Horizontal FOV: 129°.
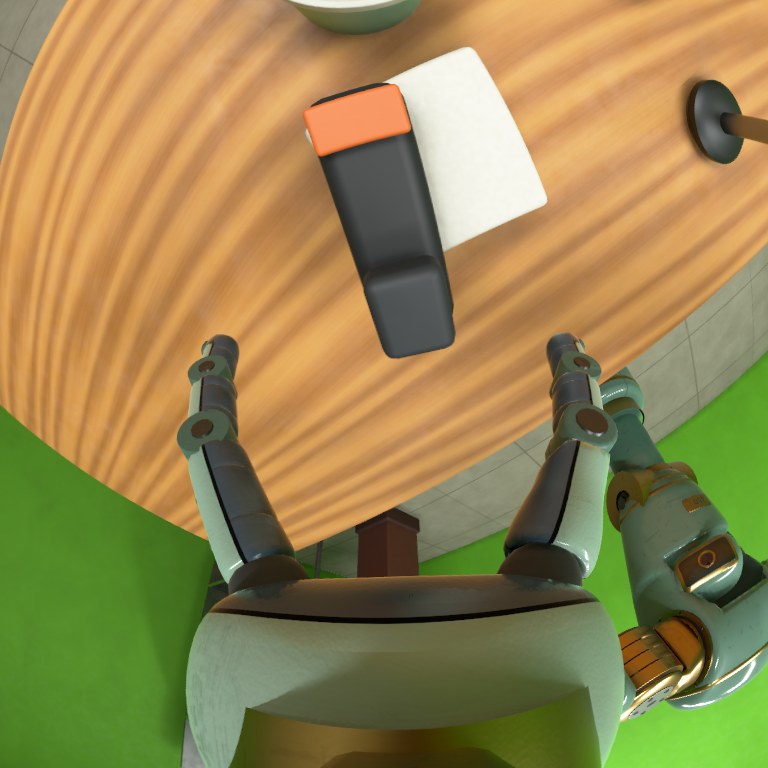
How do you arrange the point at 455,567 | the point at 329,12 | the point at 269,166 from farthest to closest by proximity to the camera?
the point at 455,567
the point at 269,166
the point at 329,12

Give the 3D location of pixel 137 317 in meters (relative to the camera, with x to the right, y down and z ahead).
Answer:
(-0.300, -0.081, 0.335)

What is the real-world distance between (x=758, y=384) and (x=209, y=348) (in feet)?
9.769

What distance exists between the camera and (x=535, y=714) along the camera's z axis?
15 millimetres

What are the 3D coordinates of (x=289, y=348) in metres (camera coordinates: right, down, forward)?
(-0.106, -0.040, 0.371)

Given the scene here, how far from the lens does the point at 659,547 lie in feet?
1.008

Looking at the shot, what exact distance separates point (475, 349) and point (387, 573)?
74.01 inches

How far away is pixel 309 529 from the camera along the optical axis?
25.65 inches

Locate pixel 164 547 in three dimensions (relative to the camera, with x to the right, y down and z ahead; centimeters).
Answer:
(-173.8, 129.5, 209.9)

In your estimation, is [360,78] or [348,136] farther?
[360,78]

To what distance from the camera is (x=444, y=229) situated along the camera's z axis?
20.5 centimetres

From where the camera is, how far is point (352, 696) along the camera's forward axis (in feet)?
0.065

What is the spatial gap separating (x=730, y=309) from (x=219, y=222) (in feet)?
7.719

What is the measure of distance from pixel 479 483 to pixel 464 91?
7.097 ft

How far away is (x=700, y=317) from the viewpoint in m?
1.255

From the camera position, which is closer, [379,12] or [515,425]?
[379,12]

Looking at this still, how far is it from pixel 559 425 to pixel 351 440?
42.1 cm

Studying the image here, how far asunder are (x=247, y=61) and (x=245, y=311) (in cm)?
25.4

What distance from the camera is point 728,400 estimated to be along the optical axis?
1.537 meters

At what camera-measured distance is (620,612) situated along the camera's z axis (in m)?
1.446

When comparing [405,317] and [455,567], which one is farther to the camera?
[455,567]

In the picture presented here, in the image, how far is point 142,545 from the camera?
1.965 meters

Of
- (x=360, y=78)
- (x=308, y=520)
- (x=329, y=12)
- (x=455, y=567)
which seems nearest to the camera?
(x=329, y=12)
